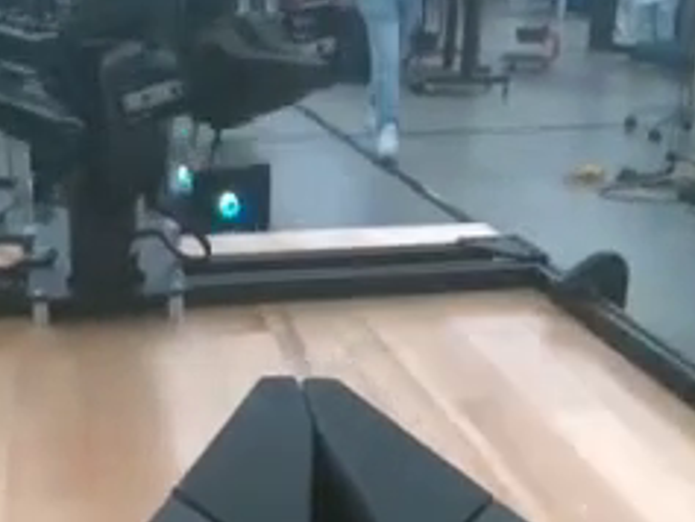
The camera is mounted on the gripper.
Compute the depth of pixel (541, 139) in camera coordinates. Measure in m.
5.312 m
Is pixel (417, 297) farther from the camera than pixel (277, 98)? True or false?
true
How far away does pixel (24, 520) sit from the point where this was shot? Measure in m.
0.473 m
